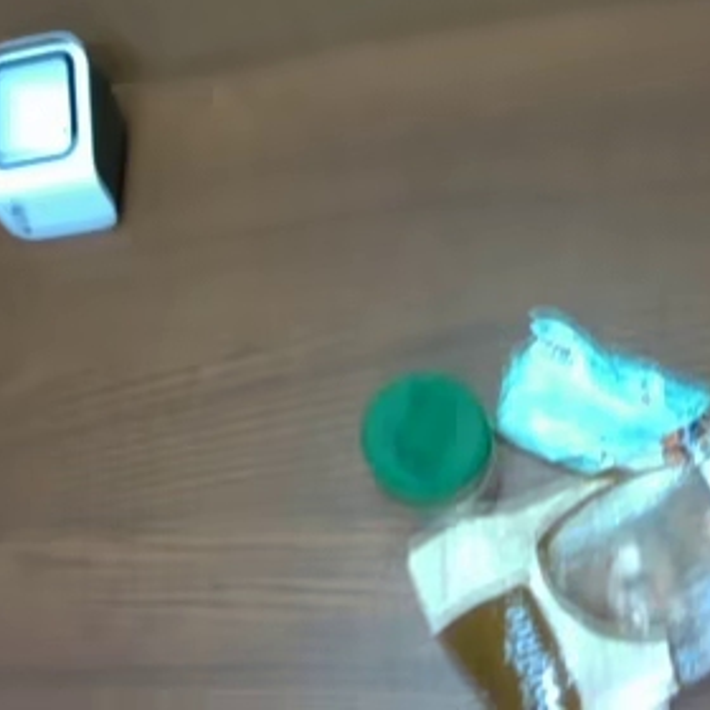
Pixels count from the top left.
Question: Suppose you stand behind the camera facing the same way. Which shoulder, right or left, is the white barcode scanner closer to?
Answer: Left

Question: If the white barcode scanner were moved to the other side of the green-lidded jar, which way would it travel in the picture, right or left?
Answer: Right

Question: If you pan a magnifier upward starting at the photo's bottom edge, which of the green-lidded jar or the white barcode scanner does it pass over first?
Answer: The green-lidded jar

